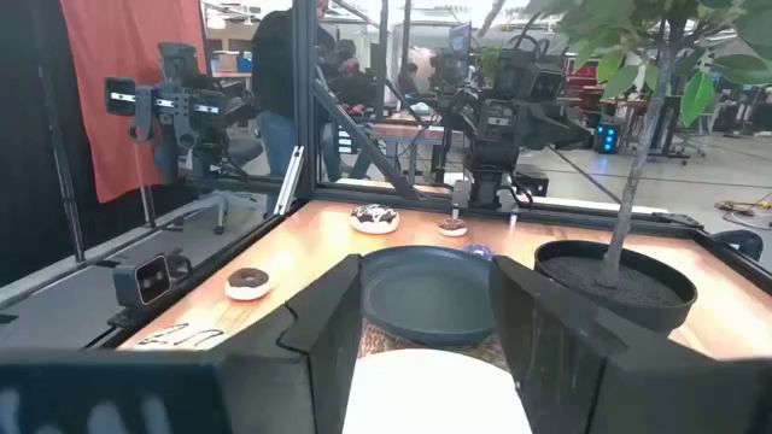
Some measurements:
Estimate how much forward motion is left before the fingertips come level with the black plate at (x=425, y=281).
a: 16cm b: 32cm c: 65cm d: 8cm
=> b
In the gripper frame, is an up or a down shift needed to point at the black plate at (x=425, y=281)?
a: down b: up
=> a
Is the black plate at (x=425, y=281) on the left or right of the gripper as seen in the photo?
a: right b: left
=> a
